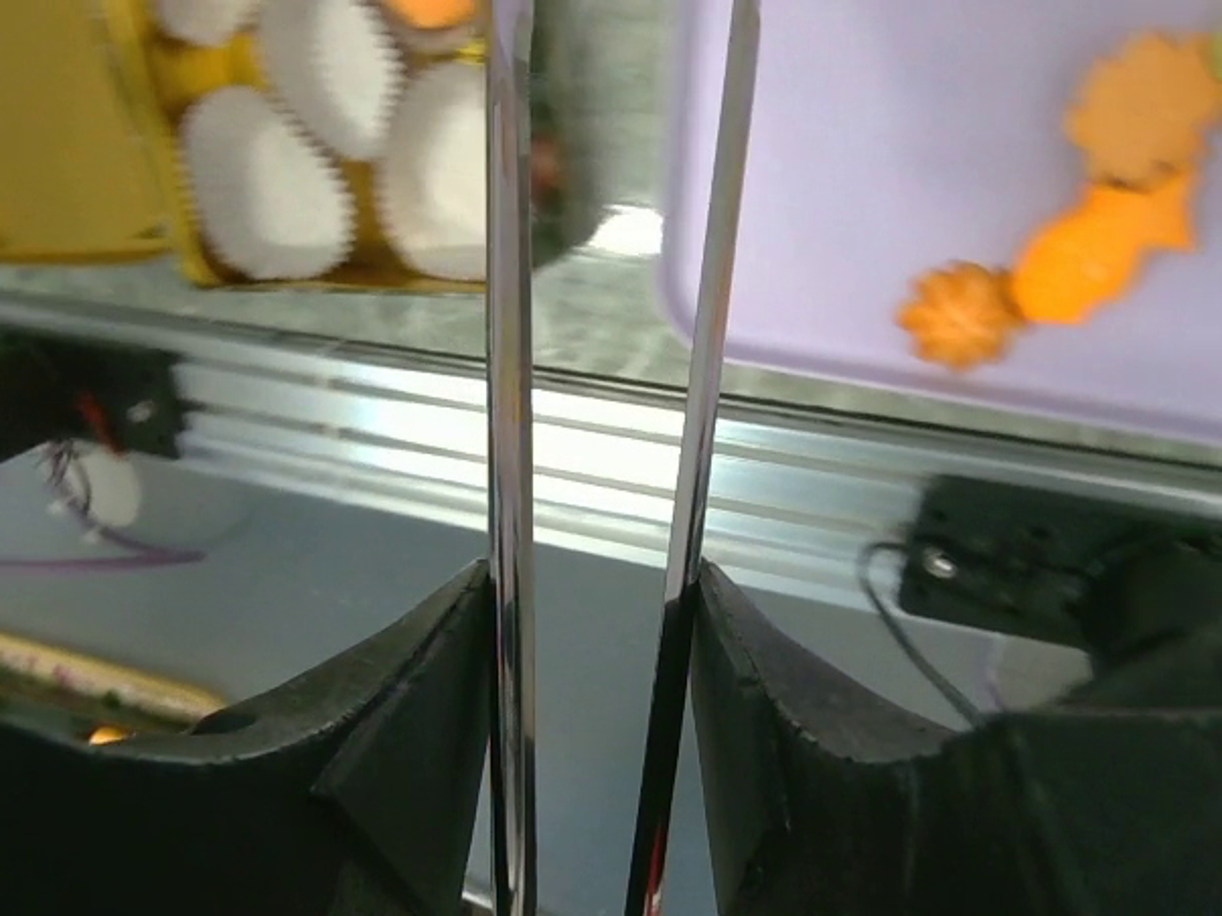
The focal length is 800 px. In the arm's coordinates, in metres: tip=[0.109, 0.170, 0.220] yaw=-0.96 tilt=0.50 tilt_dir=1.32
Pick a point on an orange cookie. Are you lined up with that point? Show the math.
Orange cookie: pixel (1148, 102)
Where the gripper would land: (787, 290)
Gap right in the image: about 0.107 m
Gap up in the image: about 0.073 m
Image right, in the arm's axes = (cos(yaw), sin(yaw)) = (cos(-0.96), sin(-0.96)) = (0.574, -0.819)
Image up, in the arm's axes = (-sin(yaw), cos(yaw)) = (0.819, 0.574)
Move = gap right * image right + gap up * image up = 0.107 * (0.574, -0.819) + 0.073 * (0.819, 0.574) = (0.121, -0.046) m
Target = tip + move = (0.109, 0.170) + (0.121, -0.046) = (0.230, 0.124) m
Distance to move = sqrt(0.121^2 + (-0.046)^2) = 0.129 m
Lined up (within 0.02 m)? 0.129 >= 0.02, so no
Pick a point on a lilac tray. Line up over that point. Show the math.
Lilac tray: pixel (910, 150)
Where the gripper would land: (787, 290)
Gap right in the image: about 0.039 m
Gap up in the image: about 0.054 m
Image right, in the arm's axes = (cos(yaw), sin(yaw)) = (cos(-0.96), sin(-0.96)) = (0.574, -0.819)
Image up, in the arm's axes = (-sin(yaw), cos(yaw)) = (0.819, 0.574)
Move = gap right * image right + gap up * image up = 0.039 * (0.574, -0.819) + 0.054 * (0.819, 0.574) = (0.067, -0.001) m
Target = tip + move = (0.109, 0.170) + (0.067, -0.001) = (0.176, 0.169) m
Distance to move = sqrt(0.067^2 + (-0.001)^2) = 0.067 m
Lined up before the move (within 0.02 m)? 0.067 >= 0.02, so no
